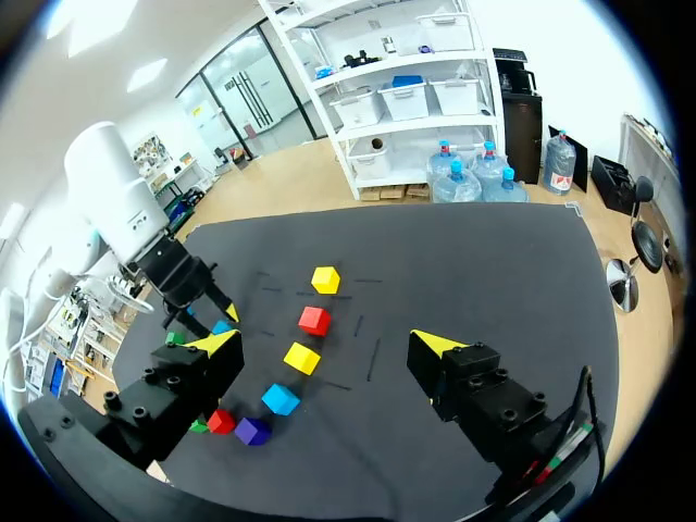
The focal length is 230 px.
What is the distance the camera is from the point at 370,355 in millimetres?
267

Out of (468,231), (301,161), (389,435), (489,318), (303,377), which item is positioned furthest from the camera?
(301,161)

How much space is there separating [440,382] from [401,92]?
1447 mm

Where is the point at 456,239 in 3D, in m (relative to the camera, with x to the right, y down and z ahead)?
(0.198, -0.021, 0.331)

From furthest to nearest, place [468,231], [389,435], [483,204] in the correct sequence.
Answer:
[483,204] > [468,231] > [389,435]

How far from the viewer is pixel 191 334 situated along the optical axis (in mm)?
411

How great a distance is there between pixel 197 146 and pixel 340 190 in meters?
4.184

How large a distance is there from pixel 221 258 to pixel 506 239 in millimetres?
635

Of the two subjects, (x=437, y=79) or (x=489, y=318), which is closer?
(x=489, y=318)

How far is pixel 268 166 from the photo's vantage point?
11.601ft

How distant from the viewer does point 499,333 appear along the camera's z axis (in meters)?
0.212

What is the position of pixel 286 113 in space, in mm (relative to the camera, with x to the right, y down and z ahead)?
(-798, -2419, 3411)

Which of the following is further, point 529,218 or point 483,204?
point 483,204

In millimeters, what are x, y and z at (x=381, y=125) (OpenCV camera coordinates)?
(307, -804, 1270)

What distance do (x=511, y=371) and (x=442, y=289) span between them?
0.151 metres

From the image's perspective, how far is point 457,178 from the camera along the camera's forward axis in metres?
0.930

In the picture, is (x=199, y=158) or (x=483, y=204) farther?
(x=199, y=158)

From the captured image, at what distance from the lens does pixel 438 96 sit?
1.003m

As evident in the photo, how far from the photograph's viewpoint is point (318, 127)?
135.78 inches

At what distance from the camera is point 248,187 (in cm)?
321.1

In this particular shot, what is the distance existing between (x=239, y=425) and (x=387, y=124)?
5.023 ft

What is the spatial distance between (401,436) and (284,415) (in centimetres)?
15.2

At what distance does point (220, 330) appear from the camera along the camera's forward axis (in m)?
0.348
